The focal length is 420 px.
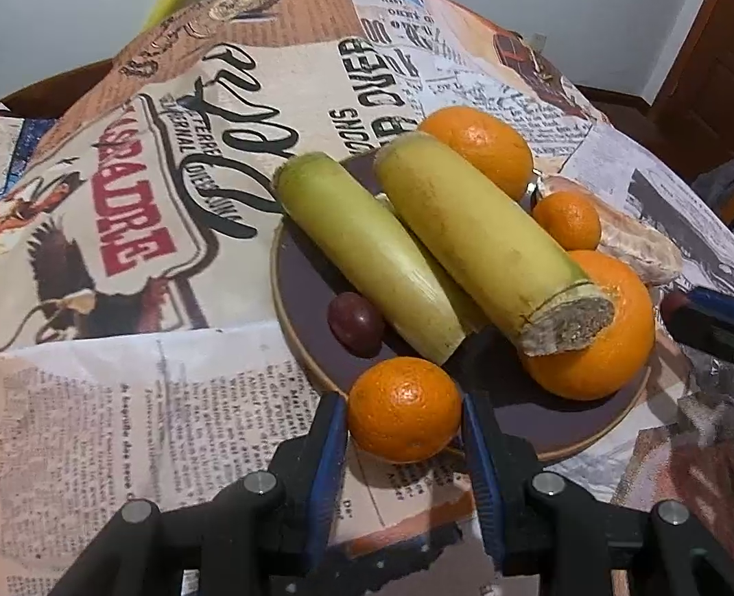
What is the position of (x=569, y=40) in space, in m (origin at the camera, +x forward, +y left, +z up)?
(1.434, -0.855, 1.135)

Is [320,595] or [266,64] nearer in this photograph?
[320,595]

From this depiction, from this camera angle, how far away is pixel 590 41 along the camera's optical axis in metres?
1.45

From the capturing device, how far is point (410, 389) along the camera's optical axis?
0.374 feet

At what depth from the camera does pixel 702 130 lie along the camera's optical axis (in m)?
1.44

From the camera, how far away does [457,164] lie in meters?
0.15

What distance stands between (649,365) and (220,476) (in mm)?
206

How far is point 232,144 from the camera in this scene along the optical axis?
27.9 cm

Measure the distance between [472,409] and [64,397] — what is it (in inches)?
6.18

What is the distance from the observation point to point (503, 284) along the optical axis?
0.407ft

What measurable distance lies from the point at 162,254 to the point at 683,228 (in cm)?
37.8

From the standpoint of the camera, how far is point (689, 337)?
14.0cm

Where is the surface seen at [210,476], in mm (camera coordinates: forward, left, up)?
(136, 58, -64)

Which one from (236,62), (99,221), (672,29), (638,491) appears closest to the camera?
(638,491)

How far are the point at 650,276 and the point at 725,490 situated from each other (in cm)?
12.3

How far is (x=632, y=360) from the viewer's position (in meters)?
0.14

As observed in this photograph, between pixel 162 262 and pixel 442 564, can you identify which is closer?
pixel 442 564
